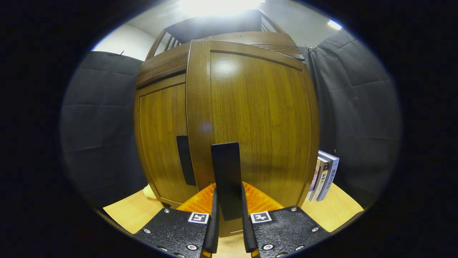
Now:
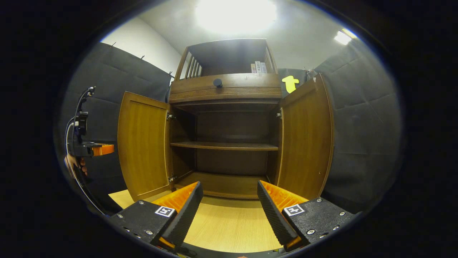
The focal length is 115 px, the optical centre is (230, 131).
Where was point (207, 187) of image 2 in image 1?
hidden
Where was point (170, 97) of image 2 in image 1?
[137, 80]
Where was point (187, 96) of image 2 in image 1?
[157, 73]
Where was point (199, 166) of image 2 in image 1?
hidden
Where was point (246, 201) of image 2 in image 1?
hidden
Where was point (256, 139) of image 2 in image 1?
hidden
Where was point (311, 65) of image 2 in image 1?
[312, 42]
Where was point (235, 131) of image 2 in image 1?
hidden
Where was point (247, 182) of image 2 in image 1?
hidden
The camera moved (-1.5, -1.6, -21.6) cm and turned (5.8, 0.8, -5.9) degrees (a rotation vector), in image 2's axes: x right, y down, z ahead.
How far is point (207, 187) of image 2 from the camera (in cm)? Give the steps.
Same point in image 1: hidden, so can't triangulate
Estimated depth ≈ 57.3 cm
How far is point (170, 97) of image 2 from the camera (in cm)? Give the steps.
Same point in image 1: (137, 80)
Lens distortion: too large to triangulate
Estimated depth ≈ 52.1 cm
